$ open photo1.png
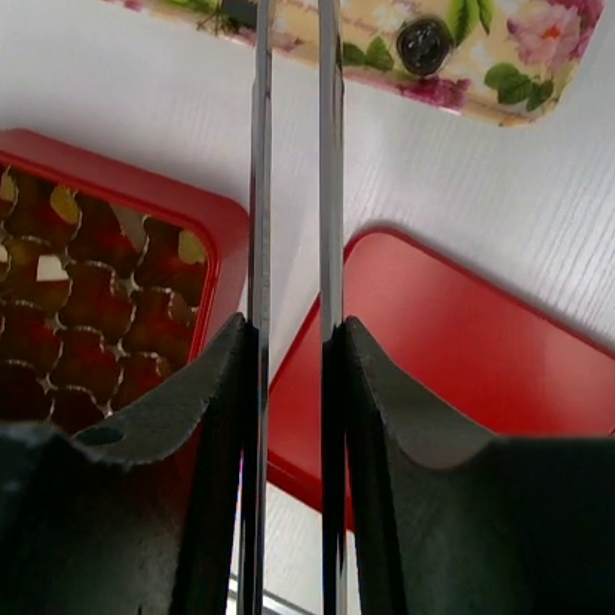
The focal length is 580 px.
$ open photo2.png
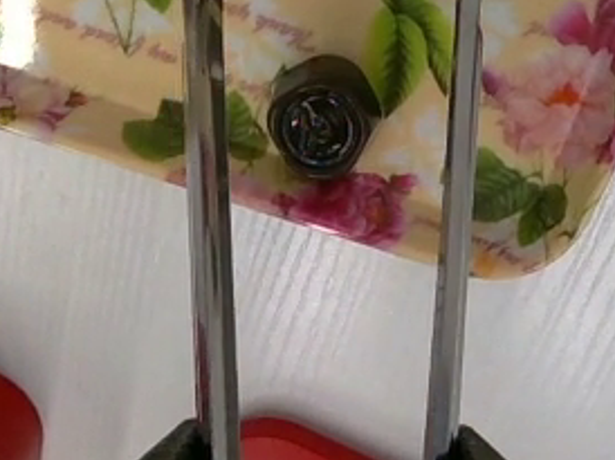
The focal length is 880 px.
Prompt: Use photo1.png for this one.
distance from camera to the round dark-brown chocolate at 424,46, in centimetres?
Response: 27.5 centimeters

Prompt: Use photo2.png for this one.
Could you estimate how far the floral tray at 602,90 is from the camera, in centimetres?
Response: 20.9 centimeters

